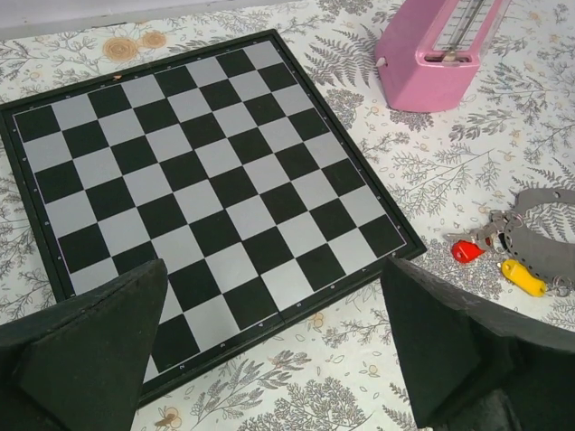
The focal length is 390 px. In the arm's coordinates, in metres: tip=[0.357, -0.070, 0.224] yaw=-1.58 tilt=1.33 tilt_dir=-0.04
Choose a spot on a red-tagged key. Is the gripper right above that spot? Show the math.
Red-tagged key: pixel (466, 250)
Going straight down, the gripper lands at: (245, 342)
Offset right in the image ≈ 0.225 m
Offset up in the image ≈ 0.097 m
Image right, in the arm's axes = (cos(yaw), sin(yaw)) = (cos(-1.58), sin(-1.58)) = (-0.009, -1.000)
Image up, in the arm's axes = (-sin(yaw), cos(yaw)) = (1.000, -0.009)
Move = offset right · image right + offset up · image up = 0.225 · (-0.009, -1.000) + 0.097 · (1.000, -0.009) = (0.095, -0.226) m
New position = tip + move = (0.357, -0.070) + (0.095, -0.226) = (0.452, -0.296) m
Length of the move = √(0.095² + (-0.226)²) = 0.245 m
Lined up (within 0.02 m)? 0.245 ≥ 0.02, so no
